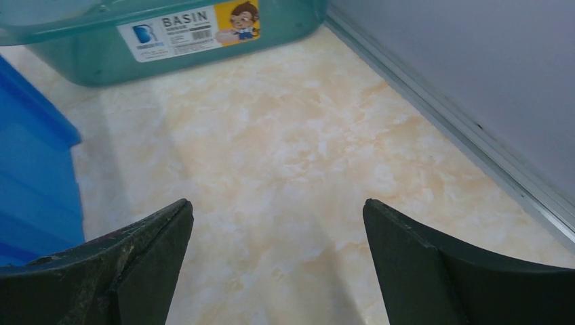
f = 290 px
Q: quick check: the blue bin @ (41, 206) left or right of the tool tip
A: left
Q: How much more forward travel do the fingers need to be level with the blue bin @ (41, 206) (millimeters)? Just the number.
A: 17
